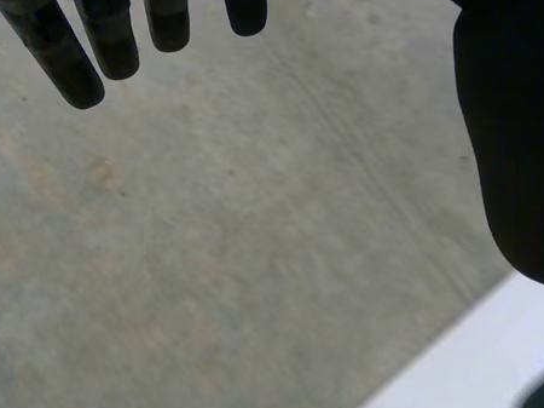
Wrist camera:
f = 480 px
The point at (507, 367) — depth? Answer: 47.7 cm
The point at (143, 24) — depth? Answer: 52.8 cm
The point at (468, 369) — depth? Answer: 50.6 cm
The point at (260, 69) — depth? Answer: 54.9 cm
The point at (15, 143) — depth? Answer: 51.1 cm
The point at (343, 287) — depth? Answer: 56.5 cm
